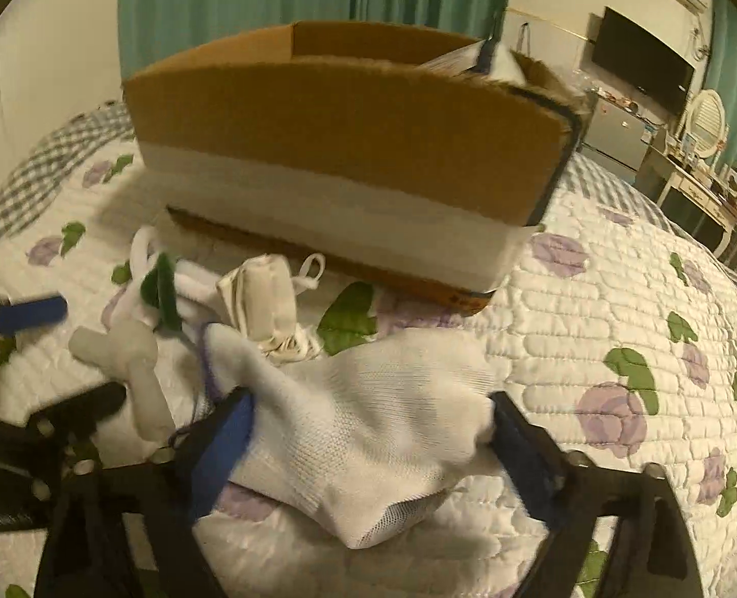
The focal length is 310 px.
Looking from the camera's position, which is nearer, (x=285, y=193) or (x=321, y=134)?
(x=321, y=134)

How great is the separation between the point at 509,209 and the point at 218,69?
0.120m

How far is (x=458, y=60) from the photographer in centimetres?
9.7

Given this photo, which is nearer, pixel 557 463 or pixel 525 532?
pixel 557 463

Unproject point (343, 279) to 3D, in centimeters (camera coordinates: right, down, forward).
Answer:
(-1.3, -1.1, 16.8)

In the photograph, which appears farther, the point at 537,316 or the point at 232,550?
the point at 537,316

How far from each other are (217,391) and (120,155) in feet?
1.006

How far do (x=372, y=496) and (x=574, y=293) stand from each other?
0.161 metres

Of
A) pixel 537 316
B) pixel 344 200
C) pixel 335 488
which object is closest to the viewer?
pixel 335 488

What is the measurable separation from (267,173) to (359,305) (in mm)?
80

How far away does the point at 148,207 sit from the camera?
0.197m

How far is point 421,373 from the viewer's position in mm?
95

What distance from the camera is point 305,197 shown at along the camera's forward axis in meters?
0.123

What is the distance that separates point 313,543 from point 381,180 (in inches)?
5.32

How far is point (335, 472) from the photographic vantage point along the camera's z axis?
87 mm

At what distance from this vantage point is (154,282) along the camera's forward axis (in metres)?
0.129

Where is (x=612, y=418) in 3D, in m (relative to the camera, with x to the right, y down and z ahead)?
(0.122, 0.059, 0.113)

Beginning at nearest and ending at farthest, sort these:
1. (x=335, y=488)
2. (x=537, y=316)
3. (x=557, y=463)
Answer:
(x=557, y=463)
(x=335, y=488)
(x=537, y=316)

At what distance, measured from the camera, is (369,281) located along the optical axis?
0.164 meters

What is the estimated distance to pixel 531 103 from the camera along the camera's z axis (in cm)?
6.9

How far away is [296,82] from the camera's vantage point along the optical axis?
0.276ft

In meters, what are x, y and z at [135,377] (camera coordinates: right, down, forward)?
(-0.111, 0.037, 0.116)

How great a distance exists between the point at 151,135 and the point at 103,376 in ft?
0.422
